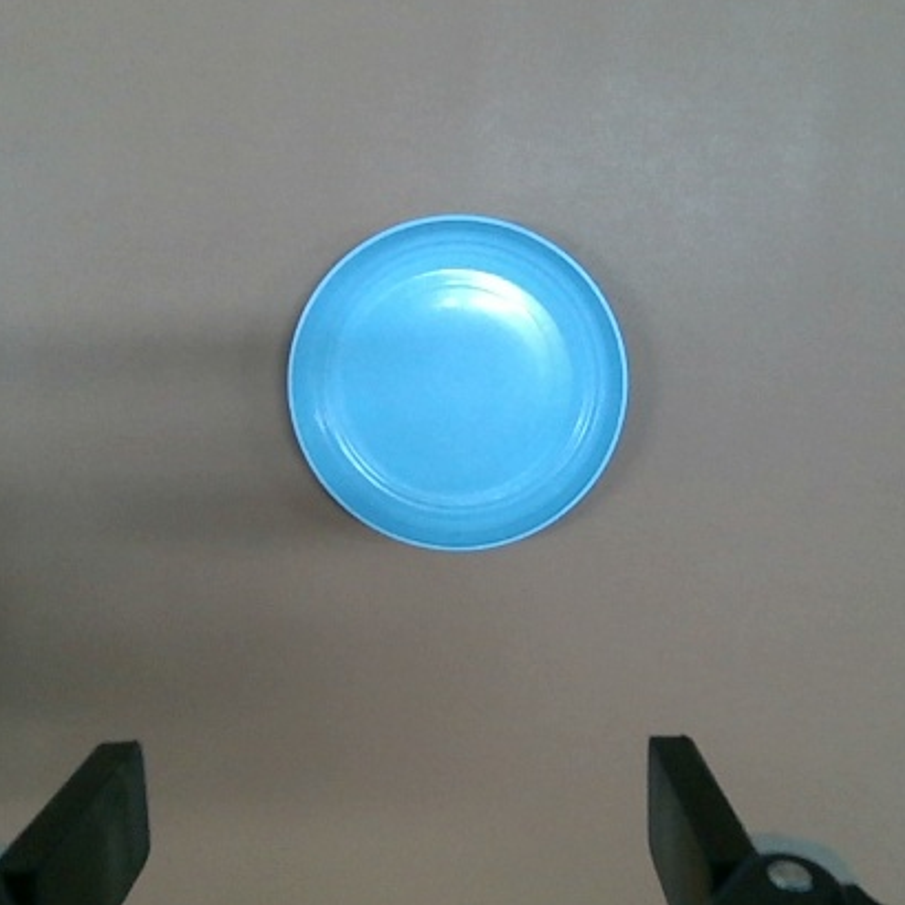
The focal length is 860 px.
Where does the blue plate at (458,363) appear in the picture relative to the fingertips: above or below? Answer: above
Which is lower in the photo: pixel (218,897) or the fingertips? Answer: pixel (218,897)
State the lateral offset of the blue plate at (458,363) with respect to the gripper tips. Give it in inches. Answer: right 0.6 inches
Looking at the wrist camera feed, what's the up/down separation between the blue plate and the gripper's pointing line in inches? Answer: up 2.5 inches
